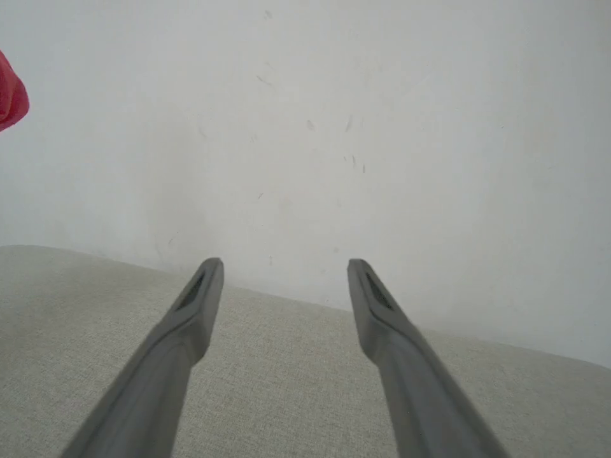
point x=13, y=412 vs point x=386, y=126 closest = point x=13, y=412
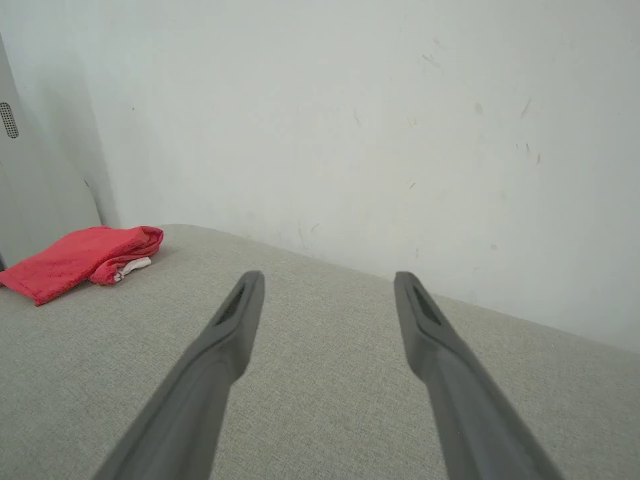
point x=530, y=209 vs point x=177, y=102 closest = point x=530, y=209
